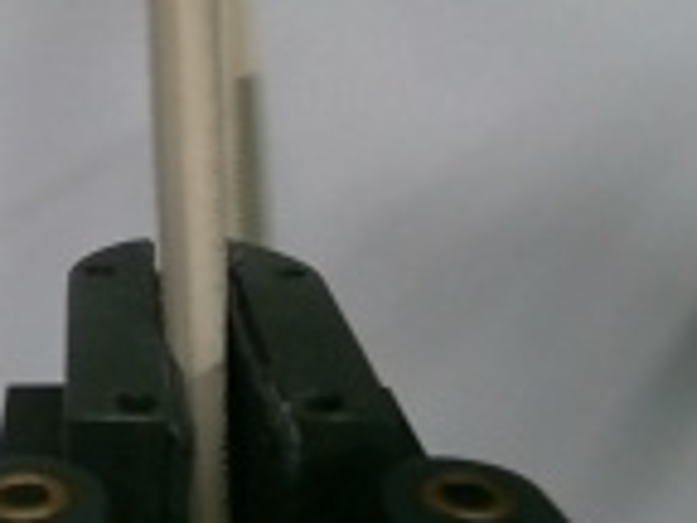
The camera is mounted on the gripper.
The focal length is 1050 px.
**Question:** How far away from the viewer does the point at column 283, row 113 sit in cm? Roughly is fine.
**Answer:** Roughly 25 cm

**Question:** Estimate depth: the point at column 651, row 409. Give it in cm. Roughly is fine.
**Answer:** Roughly 24 cm

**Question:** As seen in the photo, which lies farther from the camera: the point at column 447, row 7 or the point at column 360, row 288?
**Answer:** The point at column 447, row 7

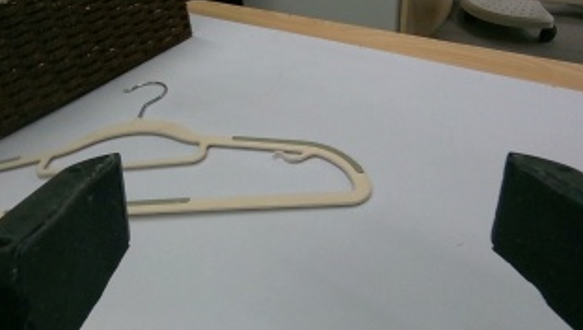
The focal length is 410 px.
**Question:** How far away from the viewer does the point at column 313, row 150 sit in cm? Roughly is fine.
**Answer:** Roughly 34 cm

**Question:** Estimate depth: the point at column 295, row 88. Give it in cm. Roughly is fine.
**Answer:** Roughly 42 cm

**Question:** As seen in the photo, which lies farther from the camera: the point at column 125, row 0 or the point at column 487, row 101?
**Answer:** The point at column 125, row 0

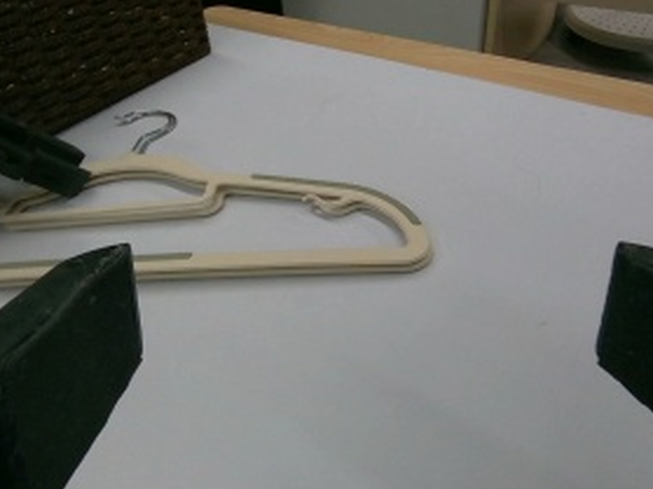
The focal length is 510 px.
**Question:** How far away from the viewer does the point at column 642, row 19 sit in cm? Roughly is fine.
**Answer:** Roughly 163 cm

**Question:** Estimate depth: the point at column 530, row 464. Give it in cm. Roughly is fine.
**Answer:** Roughly 20 cm

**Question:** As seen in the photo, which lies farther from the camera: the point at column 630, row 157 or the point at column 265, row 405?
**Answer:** The point at column 630, row 157

